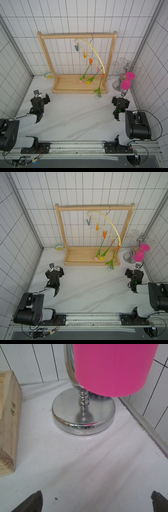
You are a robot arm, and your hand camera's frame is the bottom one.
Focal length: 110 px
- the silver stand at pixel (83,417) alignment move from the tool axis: 2.8 centimeters left; 1.3 centimeters up
